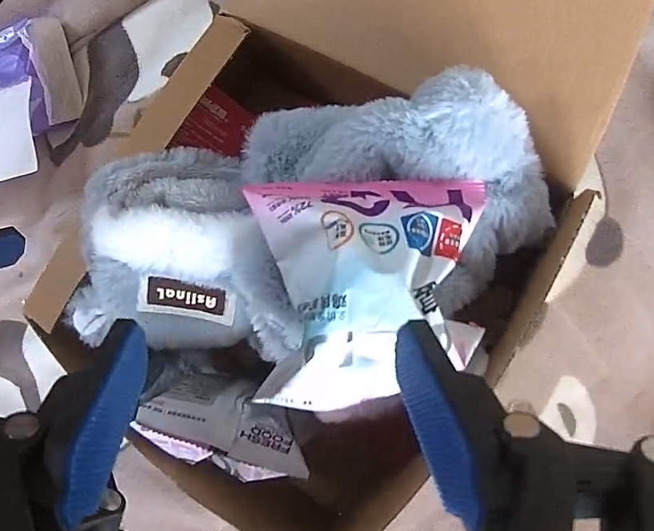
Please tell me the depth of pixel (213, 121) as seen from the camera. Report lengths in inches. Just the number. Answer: 12
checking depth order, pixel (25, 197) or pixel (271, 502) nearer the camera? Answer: pixel (271, 502)
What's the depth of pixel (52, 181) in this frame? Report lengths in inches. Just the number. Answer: 15
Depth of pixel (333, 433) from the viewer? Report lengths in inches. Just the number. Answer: 12
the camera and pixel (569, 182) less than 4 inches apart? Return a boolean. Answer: False
